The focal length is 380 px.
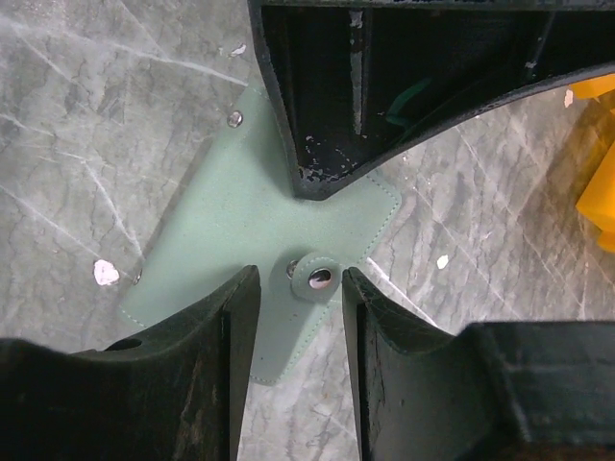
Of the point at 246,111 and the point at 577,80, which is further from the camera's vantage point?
the point at 246,111

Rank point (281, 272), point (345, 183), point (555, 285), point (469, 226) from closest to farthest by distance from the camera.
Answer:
1. point (345, 183)
2. point (281, 272)
3. point (469, 226)
4. point (555, 285)

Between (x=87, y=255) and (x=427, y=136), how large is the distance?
132 millimetres

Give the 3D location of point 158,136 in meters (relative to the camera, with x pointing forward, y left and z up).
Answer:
(0.145, 0.060, 0.035)

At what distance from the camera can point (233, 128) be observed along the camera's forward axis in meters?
0.146

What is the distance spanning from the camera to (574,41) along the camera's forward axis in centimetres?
7.8

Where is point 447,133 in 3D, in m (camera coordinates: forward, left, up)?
(0.184, -0.065, 0.046)

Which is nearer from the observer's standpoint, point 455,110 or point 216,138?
point 455,110

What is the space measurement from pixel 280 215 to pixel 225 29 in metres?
0.075

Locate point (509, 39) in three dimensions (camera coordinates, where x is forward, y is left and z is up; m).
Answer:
(0.084, -0.044, 0.042)

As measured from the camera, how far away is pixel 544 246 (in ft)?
0.725

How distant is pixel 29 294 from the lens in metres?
0.143

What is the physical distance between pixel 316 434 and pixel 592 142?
22.5 cm

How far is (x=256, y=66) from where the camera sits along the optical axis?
0.150 meters

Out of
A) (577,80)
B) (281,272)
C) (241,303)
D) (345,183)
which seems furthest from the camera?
(281,272)

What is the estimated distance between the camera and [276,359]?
0.566 ft

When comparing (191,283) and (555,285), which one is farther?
(555,285)

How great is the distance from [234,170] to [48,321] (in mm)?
95

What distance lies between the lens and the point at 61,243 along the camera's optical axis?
0.143 m

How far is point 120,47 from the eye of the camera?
13.5 centimetres

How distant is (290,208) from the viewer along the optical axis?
6.01 inches

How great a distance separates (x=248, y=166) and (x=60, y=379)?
0.381 ft
